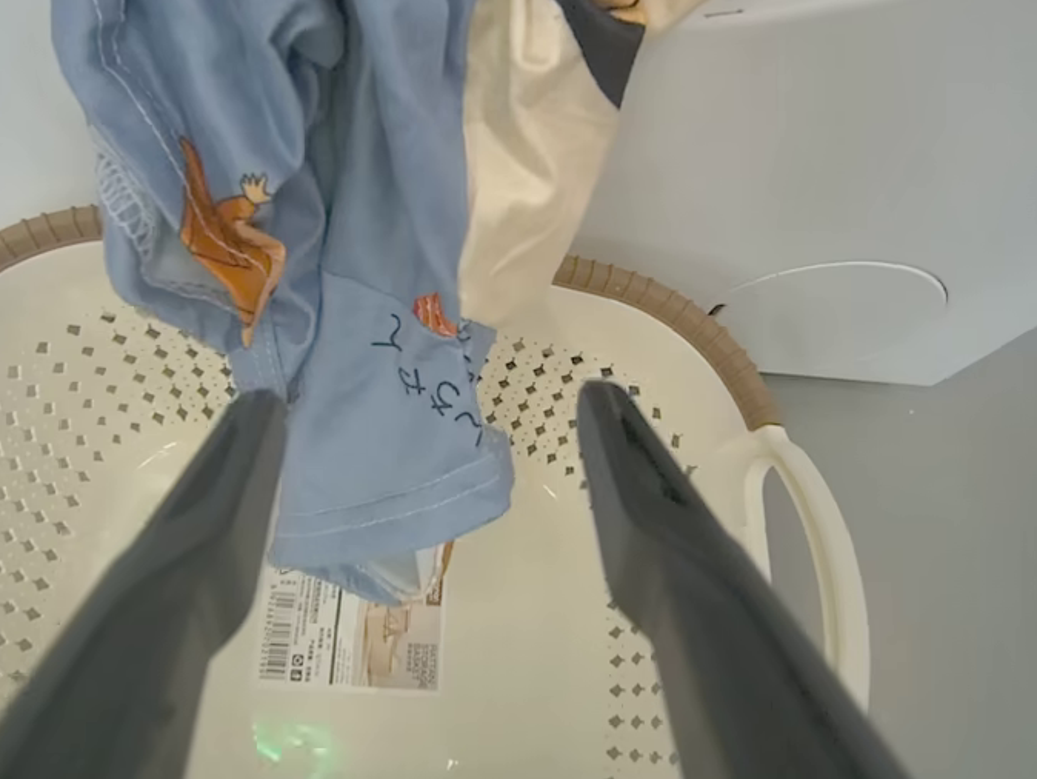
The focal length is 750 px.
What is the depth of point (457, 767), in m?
0.306
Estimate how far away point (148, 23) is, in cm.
13.4
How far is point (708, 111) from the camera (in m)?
0.223
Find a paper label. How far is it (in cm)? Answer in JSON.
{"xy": [356, 639], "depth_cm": 32.7}
